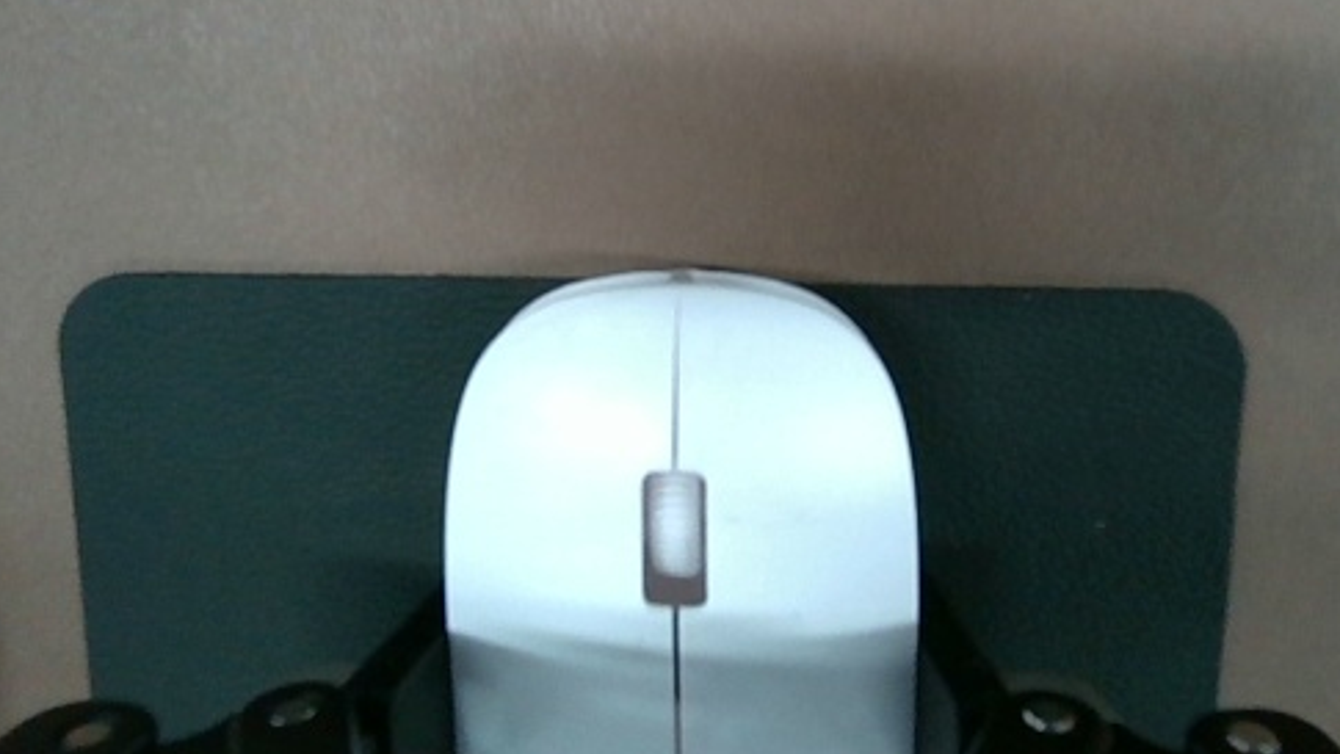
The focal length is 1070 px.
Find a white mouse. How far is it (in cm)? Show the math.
Pixel: (681, 504)
Edges: (446, 580), (915, 580)
Size in pixels = 915 − 446 = 469 px
Physical size ≈ 5.6 cm
Distance from the camera = focal length × physical size / size in pixels = 1070 × 5.6 / 469 = 12.8 cm
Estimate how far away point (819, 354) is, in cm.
12.6
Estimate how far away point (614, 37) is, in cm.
14.2
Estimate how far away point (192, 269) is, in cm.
14.8
